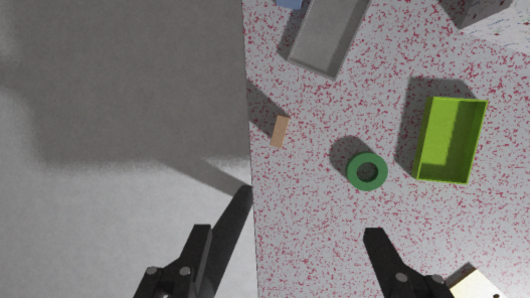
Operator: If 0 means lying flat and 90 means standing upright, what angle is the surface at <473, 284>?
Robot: 0 deg
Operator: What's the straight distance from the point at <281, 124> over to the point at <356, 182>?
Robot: 155mm
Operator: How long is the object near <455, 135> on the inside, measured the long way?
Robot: 117mm
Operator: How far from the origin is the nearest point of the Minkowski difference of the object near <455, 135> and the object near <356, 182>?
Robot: 41mm
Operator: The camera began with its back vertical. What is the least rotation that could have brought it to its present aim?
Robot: 80 deg
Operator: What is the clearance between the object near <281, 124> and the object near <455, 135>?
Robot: 196mm
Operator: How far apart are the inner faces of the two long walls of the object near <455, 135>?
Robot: 67mm
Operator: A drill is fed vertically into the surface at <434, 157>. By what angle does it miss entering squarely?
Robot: 0 deg
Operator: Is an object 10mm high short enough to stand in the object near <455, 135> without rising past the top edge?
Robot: yes
